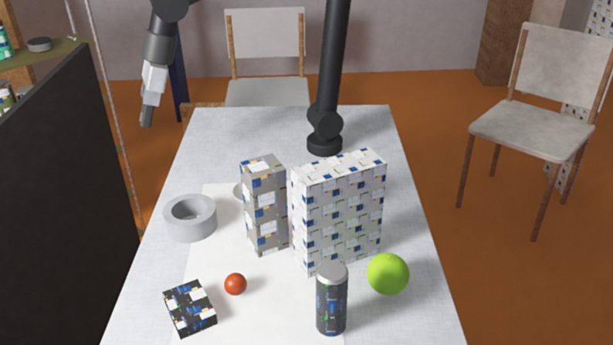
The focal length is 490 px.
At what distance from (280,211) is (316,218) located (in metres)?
0.108

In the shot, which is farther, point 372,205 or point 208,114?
point 208,114

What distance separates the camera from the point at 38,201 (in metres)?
1.178

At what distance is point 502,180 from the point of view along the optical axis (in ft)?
8.931

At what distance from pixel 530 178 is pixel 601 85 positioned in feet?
2.277

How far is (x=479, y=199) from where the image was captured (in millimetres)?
2586

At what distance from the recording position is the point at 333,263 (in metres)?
0.793

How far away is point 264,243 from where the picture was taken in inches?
38.63

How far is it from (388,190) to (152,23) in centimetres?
64.9

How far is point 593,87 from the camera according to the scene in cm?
222.1

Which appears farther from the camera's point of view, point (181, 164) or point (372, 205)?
point (181, 164)

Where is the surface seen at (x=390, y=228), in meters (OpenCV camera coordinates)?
(0.180, 0.122, 1.070)

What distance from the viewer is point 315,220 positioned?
876 millimetres

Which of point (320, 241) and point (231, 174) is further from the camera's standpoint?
point (231, 174)

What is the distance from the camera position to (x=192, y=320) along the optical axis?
32.67 inches

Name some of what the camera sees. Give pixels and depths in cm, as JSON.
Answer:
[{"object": "ball", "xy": [235, 284], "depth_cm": 88.8}, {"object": "box", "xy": [337, 208], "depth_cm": 88.6}]

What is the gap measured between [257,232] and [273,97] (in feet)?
5.560

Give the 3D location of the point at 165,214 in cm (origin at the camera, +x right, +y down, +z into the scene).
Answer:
(-29.9, 8.8, 104.0)
